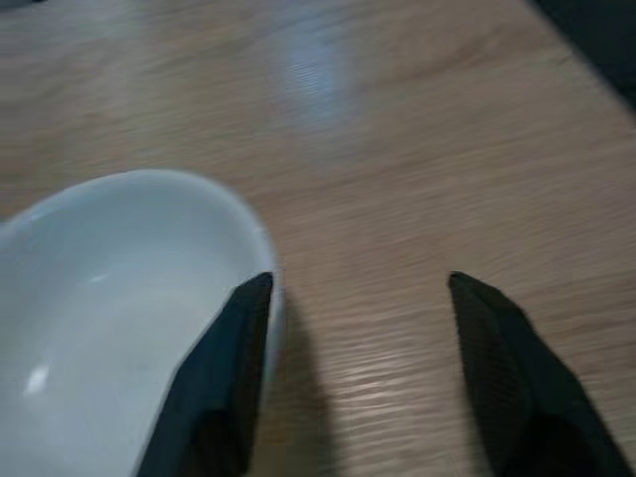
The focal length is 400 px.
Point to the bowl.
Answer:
(110, 298)

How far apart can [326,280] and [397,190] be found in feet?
0.187

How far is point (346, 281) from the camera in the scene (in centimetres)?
16.6

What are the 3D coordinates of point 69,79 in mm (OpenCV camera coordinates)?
(-201, -125, 321)

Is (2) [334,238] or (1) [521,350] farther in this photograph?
(2) [334,238]

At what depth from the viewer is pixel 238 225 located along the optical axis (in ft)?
0.423

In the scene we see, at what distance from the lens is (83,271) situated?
15.7cm

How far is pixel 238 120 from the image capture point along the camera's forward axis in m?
0.249

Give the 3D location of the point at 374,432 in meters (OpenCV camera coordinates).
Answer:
(0.017, 0.064, 0.130)

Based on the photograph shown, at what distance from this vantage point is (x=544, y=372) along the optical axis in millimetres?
71

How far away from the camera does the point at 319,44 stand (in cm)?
28.3

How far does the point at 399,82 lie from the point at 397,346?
162 millimetres

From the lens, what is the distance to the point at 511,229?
16.4 centimetres

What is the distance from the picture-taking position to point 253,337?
0.268 feet

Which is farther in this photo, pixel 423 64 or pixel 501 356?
pixel 423 64

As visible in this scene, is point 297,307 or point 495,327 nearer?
point 495,327

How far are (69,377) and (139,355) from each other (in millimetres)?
26

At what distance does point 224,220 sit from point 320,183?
77 mm
